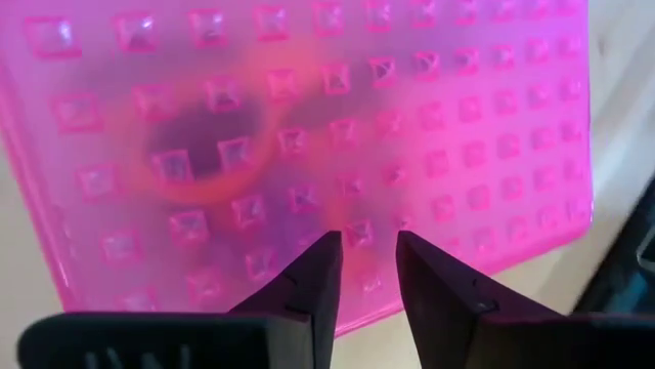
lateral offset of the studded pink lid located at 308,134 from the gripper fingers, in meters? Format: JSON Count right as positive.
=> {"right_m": -0.018}
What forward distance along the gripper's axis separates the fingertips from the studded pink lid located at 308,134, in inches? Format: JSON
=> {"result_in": 0.8}
